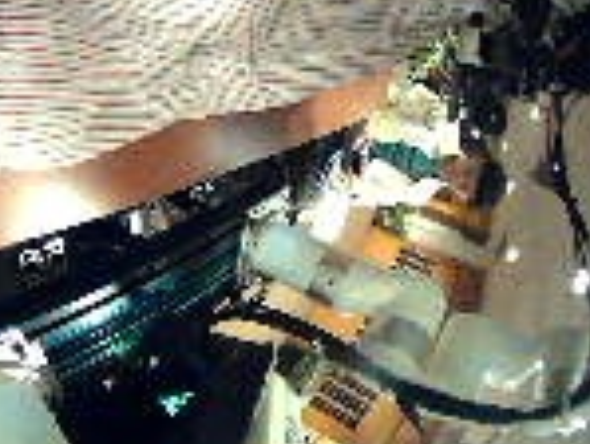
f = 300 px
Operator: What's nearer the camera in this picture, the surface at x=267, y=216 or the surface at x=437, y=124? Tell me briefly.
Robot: The surface at x=267, y=216 is closer to the camera.
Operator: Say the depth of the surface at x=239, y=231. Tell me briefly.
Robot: The depth is 19 inches.
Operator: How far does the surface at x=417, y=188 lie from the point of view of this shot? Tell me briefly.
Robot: 53 inches from the camera.
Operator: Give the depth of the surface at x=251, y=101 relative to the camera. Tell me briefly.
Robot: Roughly 8 inches from the viewpoint.
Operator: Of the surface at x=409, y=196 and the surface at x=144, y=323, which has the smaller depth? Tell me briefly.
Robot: The surface at x=144, y=323 is closer to the camera.
